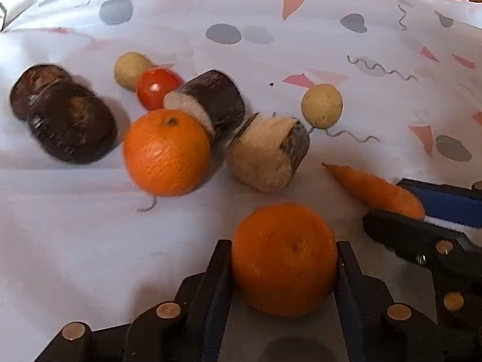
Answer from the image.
I'm curious how wide the orange at (283, 245) is. (Unit: centimetres) A rough figure will do.
4 cm.

What's the camera's distance to the patterned cloth? (Unit: centimetres) A rough figure will do.
10 cm.

Checking: how far is the patterned cloth at (26, 243) from the orange at (283, 245)? (Unit: centimetres) A rough figure will do.
11 cm.

